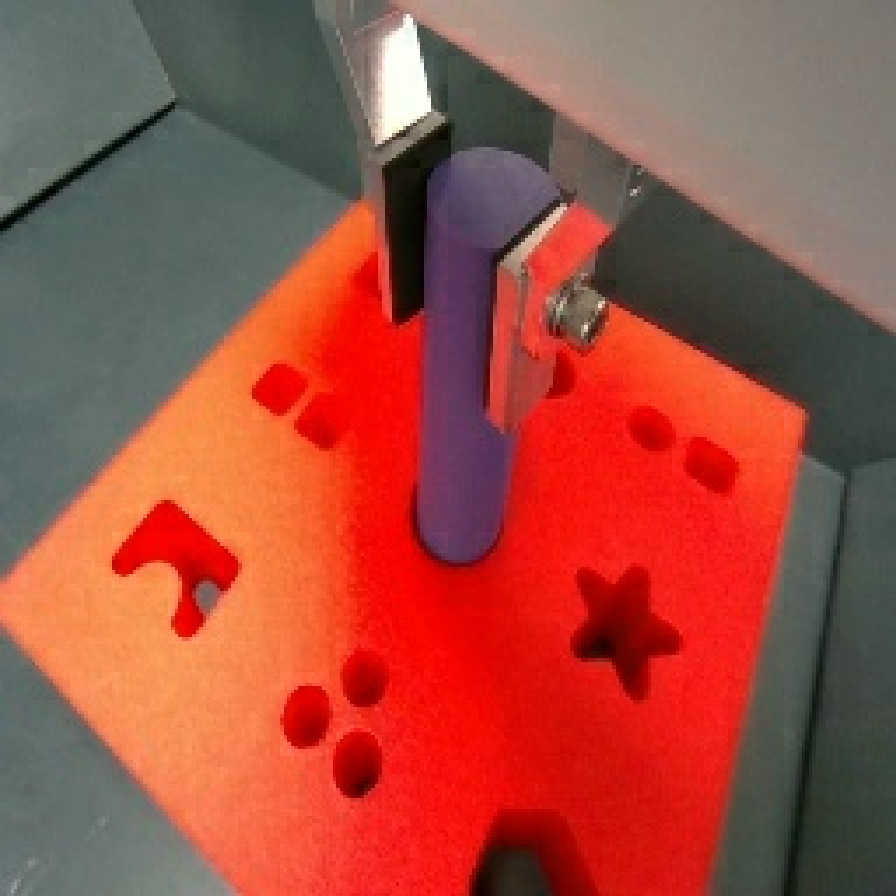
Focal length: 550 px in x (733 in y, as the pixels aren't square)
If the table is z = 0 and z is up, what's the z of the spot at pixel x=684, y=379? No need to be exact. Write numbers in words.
five centimetres
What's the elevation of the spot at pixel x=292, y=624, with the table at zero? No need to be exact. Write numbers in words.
five centimetres
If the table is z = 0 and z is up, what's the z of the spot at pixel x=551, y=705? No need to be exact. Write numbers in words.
five centimetres
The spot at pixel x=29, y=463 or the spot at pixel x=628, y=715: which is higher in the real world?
the spot at pixel x=628, y=715
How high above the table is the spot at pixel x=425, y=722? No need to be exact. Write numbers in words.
five centimetres
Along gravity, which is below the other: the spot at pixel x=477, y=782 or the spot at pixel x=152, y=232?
the spot at pixel x=152, y=232
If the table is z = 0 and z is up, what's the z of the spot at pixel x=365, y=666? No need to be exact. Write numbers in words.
four centimetres
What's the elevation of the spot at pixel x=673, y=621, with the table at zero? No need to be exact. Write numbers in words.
five centimetres
